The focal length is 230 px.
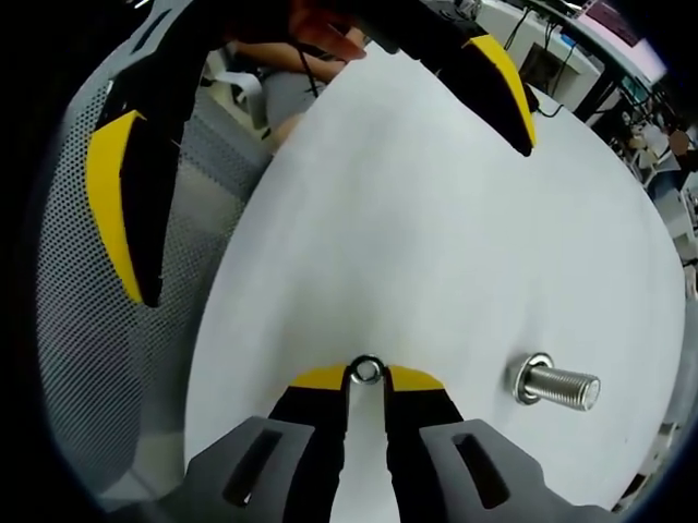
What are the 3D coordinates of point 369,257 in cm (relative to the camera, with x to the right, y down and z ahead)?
(0.7, -0.5, 13.7)

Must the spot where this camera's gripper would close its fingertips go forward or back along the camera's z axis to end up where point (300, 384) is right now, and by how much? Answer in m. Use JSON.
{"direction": "back", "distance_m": 0.039}

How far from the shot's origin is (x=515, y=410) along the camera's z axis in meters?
0.110

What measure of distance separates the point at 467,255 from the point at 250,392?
0.164 m

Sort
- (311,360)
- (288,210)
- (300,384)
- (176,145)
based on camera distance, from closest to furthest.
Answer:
1. (176,145)
2. (300,384)
3. (311,360)
4. (288,210)

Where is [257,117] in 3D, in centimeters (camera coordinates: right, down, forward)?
(-29.9, -45.4, 54.9)

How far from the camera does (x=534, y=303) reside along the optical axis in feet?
0.411

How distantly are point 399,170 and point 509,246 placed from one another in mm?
94

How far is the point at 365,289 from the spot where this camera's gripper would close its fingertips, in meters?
0.049

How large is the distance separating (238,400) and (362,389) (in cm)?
8.3

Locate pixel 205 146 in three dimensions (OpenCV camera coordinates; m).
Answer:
(-0.103, -0.082, 0.117)

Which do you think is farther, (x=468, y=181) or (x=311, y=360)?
(x=468, y=181)

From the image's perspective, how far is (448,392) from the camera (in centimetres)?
11.7

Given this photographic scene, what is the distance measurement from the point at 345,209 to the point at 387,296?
0.198ft

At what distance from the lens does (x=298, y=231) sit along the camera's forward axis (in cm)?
14.2

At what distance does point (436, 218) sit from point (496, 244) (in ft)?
0.151

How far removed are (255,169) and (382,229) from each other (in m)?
0.108

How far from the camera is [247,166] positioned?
0.490ft

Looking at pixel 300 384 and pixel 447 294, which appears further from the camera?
pixel 447 294

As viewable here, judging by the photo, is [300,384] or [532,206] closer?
[300,384]

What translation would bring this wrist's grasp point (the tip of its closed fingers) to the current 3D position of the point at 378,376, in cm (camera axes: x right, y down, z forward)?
(0.8, 0.0, -0.6)

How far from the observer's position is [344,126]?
0.161 meters

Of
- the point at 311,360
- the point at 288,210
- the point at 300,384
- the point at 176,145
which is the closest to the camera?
the point at 176,145

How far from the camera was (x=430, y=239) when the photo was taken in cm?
13.8

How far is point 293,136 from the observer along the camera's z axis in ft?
0.528

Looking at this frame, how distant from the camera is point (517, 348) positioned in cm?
12.0

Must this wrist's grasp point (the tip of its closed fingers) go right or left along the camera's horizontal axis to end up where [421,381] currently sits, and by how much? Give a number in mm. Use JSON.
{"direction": "right", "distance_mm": 23}
